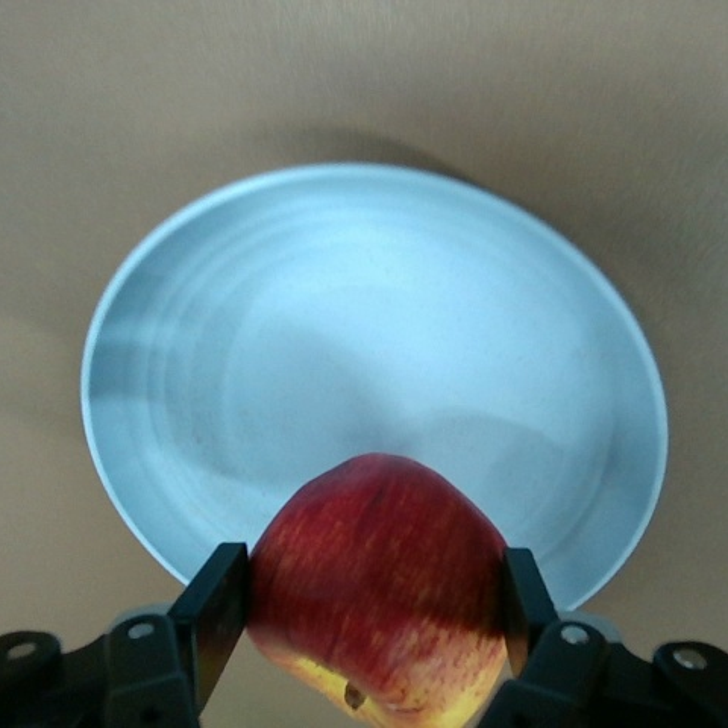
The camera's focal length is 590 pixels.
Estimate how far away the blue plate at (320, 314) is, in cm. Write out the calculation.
Real size ≈ 18.4 cm
Opposite edges: (84, 360), (664, 399)
Apparent size = √((664 - 84)² + (399 - 360)²) = 581 px
Depth = focal length · real size / apparent size = 590 · 18.4 / 581 = 18.7 cm
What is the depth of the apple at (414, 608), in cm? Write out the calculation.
Real size ≈ 6.5 cm
Opposite edges: (277, 514), (501, 668)
Apparent size = √((501 - 277)² + (668 - 514)²) = 272 px
Depth = focal length · real size / apparent size = 590 · 6.5 / 272 = 14.1 cm
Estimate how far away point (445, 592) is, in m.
0.130
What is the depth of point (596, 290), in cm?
16.9
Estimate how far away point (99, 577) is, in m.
0.281
